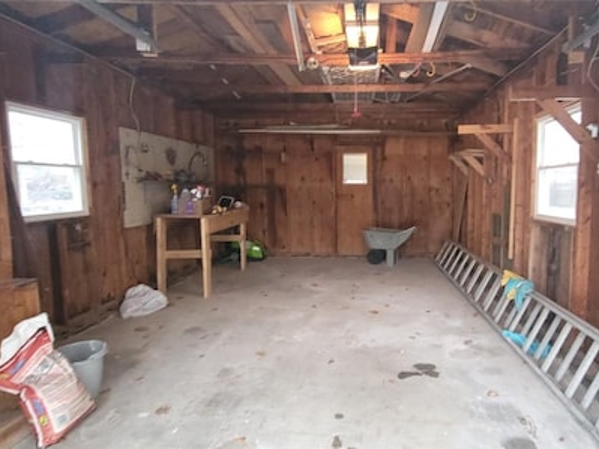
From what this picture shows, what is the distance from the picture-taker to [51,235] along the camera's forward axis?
3.63 metres

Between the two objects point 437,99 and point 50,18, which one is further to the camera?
point 437,99

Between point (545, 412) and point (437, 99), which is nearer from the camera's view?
point (545, 412)

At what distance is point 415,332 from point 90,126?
140 inches

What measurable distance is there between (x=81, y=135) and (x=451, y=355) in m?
3.76

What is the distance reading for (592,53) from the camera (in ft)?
7.58

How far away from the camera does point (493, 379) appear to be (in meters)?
2.31

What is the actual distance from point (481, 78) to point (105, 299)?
463cm

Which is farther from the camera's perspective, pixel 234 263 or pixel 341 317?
pixel 234 263

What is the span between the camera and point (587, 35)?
2.11m

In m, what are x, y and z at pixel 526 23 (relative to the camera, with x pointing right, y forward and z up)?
(1.66, 2.57, 1.48)

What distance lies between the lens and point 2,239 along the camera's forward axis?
253cm

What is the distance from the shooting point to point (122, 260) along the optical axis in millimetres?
4442

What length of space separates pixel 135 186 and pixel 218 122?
8.39ft

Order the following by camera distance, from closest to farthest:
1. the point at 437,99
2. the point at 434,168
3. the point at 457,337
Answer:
the point at 457,337
the point at 437,99
the point at 434,168

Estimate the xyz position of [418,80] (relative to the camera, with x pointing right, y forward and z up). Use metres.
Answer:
(1.43, 4.38, 1.71)

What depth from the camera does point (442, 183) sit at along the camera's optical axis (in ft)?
20.9

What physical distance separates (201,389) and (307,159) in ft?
15.9

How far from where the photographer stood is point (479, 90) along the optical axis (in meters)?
4.47

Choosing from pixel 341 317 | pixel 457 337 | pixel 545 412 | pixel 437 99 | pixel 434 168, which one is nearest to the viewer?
pixel 545 412

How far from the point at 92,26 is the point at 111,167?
140cm

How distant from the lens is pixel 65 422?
216 centimetres

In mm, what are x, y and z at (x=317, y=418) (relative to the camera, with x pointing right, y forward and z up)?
(115, 2108, -1058)
